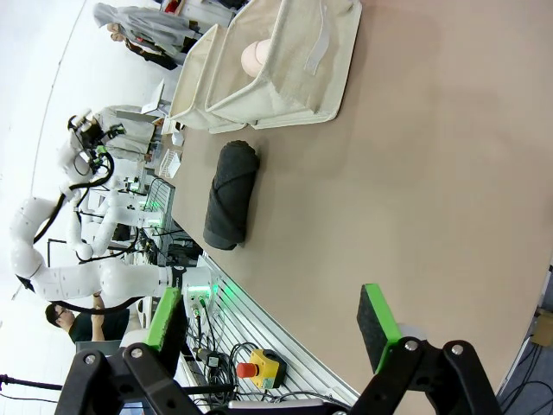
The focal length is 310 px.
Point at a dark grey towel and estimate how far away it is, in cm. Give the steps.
Location: (238, 160)
Edge pixels: (220, 248), (241, 141)
Apparent size = sqrt((241 - 220)^2 + (248 - 141)^2) = 109 px
True size: about 20.8 cm
Depth = focal length * true size / apparent size = 310 * 20.8 / 109 = 59.2 cm
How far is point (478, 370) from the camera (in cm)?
7.6
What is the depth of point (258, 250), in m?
0.565
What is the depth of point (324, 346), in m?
0.385
